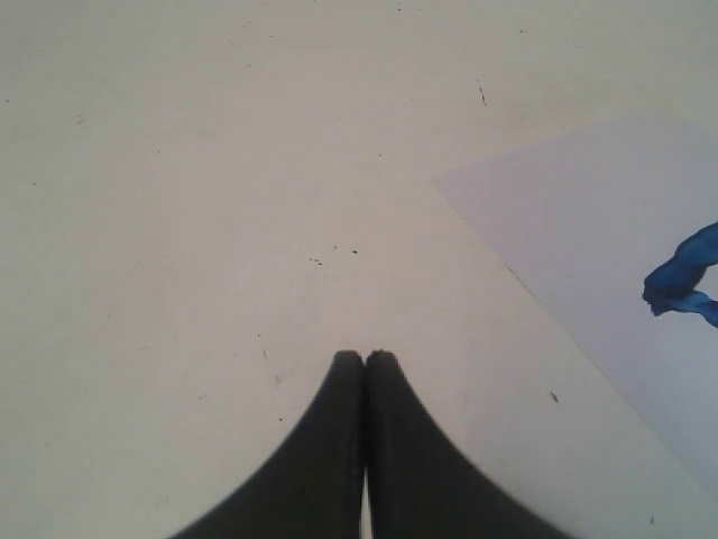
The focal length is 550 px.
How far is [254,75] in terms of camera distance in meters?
0.488

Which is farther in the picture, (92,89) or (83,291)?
(92,89)

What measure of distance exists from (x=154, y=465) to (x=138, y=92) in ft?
1.117

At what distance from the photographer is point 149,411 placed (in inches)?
9.97

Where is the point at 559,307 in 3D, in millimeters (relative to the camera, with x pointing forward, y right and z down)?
(294, 107, 33)

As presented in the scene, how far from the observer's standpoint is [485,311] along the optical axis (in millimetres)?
293

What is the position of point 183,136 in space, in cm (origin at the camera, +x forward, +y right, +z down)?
(42.3, -13.2, -8.2)

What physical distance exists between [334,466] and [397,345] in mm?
205

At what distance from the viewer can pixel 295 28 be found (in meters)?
0.556

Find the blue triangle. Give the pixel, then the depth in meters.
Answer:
(681,280), 0.307 meters

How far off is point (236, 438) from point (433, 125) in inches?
10.96

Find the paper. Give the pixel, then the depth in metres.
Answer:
[606,236], 0.334 metres

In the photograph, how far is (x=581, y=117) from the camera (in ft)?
1.410

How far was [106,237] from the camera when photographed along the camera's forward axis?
0.341 metres

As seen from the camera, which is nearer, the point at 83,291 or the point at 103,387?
the point at 103,387

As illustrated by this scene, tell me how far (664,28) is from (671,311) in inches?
14.71

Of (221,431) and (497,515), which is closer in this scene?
(497,515)

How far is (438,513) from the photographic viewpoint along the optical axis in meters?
0.064

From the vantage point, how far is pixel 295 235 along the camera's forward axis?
1.113 feet
